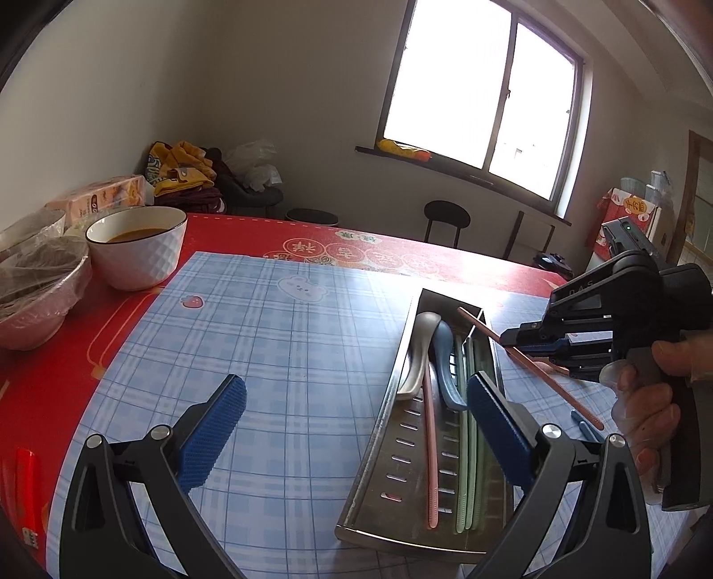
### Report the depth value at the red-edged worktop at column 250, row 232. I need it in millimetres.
478

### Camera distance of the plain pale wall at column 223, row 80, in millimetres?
850

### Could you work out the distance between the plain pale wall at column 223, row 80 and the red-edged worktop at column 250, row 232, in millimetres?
1019

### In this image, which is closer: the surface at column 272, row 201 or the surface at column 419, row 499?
surface at column 419, row 499

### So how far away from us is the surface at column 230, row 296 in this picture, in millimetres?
296

